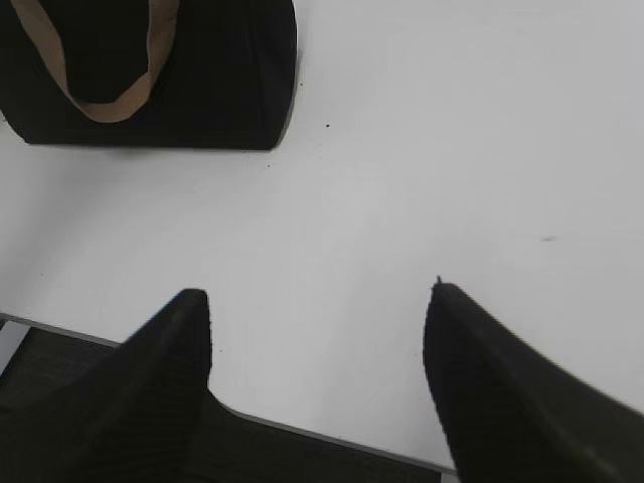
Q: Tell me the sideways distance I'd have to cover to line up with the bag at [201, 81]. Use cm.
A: 8.9 left
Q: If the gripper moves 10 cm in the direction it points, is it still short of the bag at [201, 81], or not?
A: yes
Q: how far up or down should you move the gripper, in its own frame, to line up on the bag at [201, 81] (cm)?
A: 1.2 up
